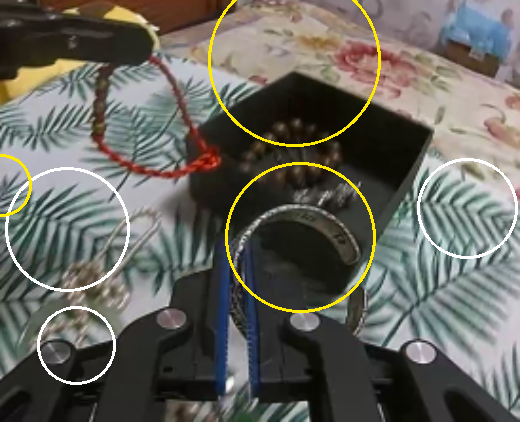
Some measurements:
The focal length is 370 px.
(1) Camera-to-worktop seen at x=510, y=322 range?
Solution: 20.5 cm
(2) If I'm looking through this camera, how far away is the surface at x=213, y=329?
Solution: 8.2 cm
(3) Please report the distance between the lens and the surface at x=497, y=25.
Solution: 144.6 cm
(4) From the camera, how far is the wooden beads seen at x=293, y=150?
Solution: 30.5 cm
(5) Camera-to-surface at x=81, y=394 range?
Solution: 6.6 cm
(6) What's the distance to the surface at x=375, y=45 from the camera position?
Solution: 117.0 cm
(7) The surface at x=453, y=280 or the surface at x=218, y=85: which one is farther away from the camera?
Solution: the surface at x=218, y=85
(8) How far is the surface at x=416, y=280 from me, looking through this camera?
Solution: 23.0 cm
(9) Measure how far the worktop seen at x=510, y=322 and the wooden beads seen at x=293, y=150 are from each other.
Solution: 21.9 cm
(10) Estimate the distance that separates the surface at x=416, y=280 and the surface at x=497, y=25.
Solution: 191.5 cm
